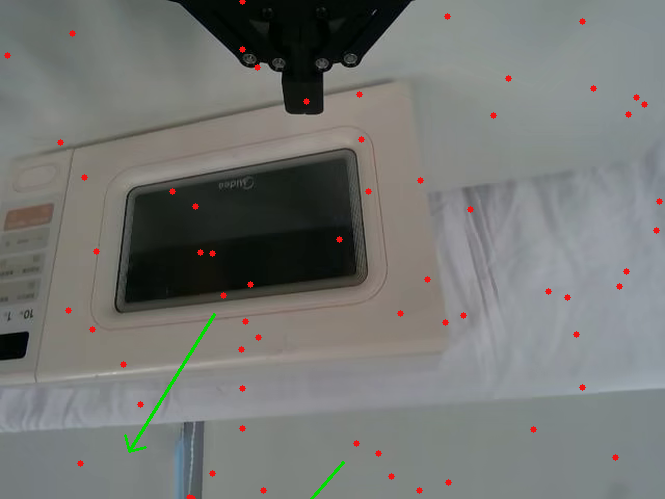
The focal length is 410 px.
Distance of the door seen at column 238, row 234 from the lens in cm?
36.3
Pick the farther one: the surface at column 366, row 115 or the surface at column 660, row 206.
surface at column 660, row 206
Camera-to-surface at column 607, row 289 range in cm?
59.1
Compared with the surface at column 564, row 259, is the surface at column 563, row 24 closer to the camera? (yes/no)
yes
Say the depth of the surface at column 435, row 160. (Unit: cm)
53.9
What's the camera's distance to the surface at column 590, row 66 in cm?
40.1
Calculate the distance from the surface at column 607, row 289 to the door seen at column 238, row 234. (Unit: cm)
53.8
